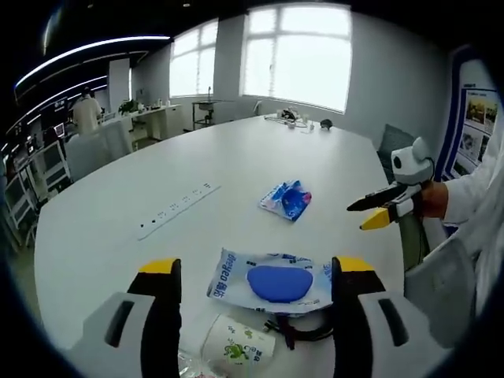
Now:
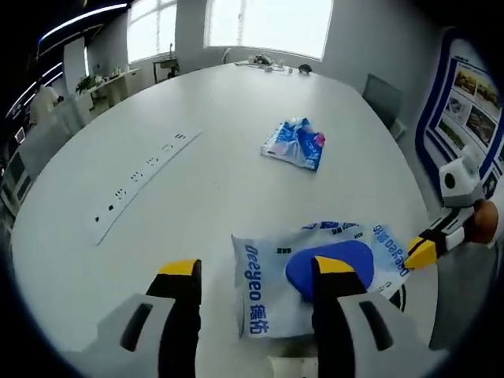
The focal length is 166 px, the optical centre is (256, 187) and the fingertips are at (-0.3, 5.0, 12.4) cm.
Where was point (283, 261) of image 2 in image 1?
[248, 268]
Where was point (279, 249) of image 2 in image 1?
[248, 261]
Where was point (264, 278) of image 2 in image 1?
[233, 272]
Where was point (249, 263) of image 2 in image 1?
[226, 262]
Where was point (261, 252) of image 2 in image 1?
[237, 260]
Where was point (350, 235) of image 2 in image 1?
[302, 265]
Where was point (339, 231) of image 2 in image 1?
[294, 261]
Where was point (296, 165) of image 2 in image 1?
[280, 216]
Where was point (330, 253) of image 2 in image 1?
[282, 272]
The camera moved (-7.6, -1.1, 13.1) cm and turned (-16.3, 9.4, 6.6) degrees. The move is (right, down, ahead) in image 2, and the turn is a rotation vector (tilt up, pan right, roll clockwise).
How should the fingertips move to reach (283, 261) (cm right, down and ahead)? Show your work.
Match in image 1: (248, 268)
Lens distortion: small
With the camera's turn undone = (248, 268) rotated by (16.3, -9.4, -6.6) degrees = (228, 218)
Parallax in x = 228 - 283 = -55 px
Pixels from centre = 228 - 256 = -28 px
Depth = (focal length * move right - pixels from centre * move ahead) / parallax = (166 * (-7.6) - (-28) * 13.1) / (-55) = (-1261.6 - (-366.8)) / (-55) = -894.8 / (-55) = 16.3 cm
Right of the camera: about 2.9 cm
Down from the camera: about 7.9 cm
Offset = (right, down, depth) - fingertips = (2.9, 7.9, 16.3) - (-0.3, 5.0, 12.4) = (3.2, 2.9, 3.9) cm
Between the fingers? no
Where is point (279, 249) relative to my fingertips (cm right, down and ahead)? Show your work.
Match in image 1: (248, 261)
Lens distortion: small
With the camera's turn undone = (248, 261) rotated by (16.3, -9.4, -6.6) degrees = (227, 212)
Parallax in x = 227 - 279 = -52 px
Pixels from centre = 227 - 256 = -29 px
Depth = (focal length * move right - pixels from centre * move ahead) / parallax = (166 * (-7.6) - (-29) * 13.1) / (-52) = (-1261.6 - (-379.9)) / (-52) = -881.7 / (-52) = 17.0 cm
Right of the camera: about 2.4 cm
Down from the camera: about 6.7 cm
Offset = (right, down, depth) - fingertips = (2.4, 6.7, 17.0) - (-0.3, 5.0, 12.4) = (2.7, 1.7, 4.6) cm
Between the fingers? no
